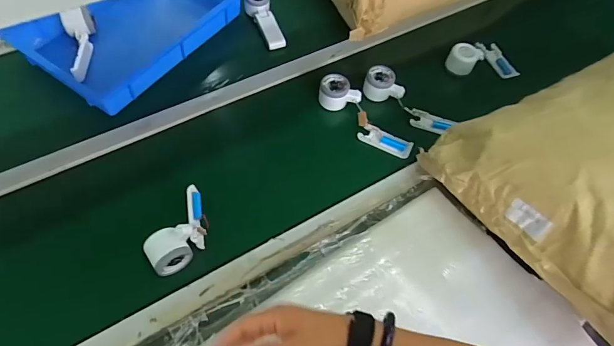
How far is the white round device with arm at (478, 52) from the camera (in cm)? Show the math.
Edges: (445, 67), (519, 72)
Real size ≈ 16.8 cm
Apparent size = sqrt((519 - 445)^2 + (72 - 67)^2) = 74 px
Focal length ≈ 390 px
Distance = focal length * real size / apparent size = 390 * 16.8 / 74 = 88.5 cm
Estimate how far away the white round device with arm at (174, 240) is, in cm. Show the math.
Edges: (201, 195), (149, 261)
Real size ≈ 13.4 cm
Apparent size = sqrt((201 - 149)^2 + (261 - 195)^2) = 84 px
Distance = focal length * real size / apparent size = 390 * 13.4 / 84 = 62.2 cm
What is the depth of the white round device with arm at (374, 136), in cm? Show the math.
Edges: (322, 78), (405, 159)
Real size ≈ 23.0 cm
Apparent size = sqrt((405 - 322)^2 + (159 - 78)^2) = 116 px
Distance = focal length * real size / apparent size = 390 * 23.0 / 116 = 77.3 cm
